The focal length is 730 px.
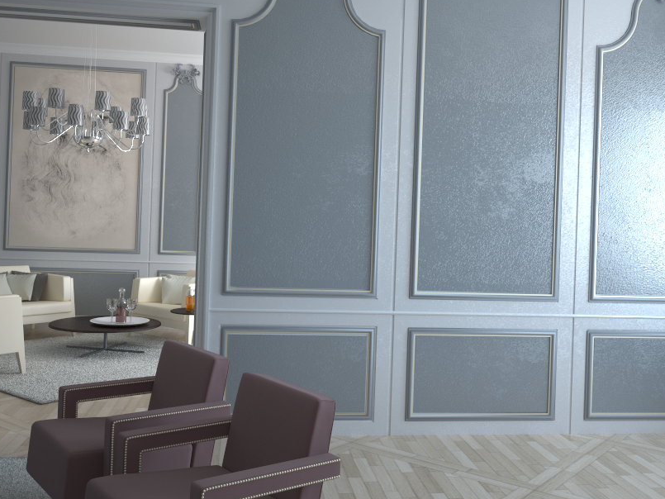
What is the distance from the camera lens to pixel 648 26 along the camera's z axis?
408 centimetres

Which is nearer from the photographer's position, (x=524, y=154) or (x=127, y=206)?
(x=524, y=154)

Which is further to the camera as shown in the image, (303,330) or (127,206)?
(127,206)

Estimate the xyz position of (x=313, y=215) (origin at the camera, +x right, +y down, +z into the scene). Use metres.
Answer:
(-0.10, -0.18, 3.89)

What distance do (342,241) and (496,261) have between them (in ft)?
2.83

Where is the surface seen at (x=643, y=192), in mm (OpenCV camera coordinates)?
(1764, -321, 4119)

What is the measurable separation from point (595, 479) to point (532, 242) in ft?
4.19

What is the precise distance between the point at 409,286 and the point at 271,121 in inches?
45.3

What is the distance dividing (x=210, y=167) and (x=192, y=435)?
1.74 m

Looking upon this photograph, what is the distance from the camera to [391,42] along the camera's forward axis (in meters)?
3.90

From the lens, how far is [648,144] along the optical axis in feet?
13.5

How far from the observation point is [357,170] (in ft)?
12.8

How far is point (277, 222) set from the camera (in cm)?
387

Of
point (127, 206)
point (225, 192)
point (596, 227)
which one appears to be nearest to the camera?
point (225, 192)

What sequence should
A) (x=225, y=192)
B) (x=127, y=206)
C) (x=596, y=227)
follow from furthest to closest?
(x=127, y=206) → (x=596, y=227) → (x=225, y=192)

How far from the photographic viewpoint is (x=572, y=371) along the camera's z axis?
4111 mm

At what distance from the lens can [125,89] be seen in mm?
7260

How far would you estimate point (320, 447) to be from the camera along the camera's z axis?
86.0 inches

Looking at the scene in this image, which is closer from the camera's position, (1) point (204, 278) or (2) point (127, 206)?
(1) point (204, 278)

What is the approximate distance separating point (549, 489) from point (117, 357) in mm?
3693

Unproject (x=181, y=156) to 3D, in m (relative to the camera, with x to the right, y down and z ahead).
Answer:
(-1.52, -0.94, 7.36)

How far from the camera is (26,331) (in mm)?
6966

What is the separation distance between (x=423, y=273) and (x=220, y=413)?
5.34ft
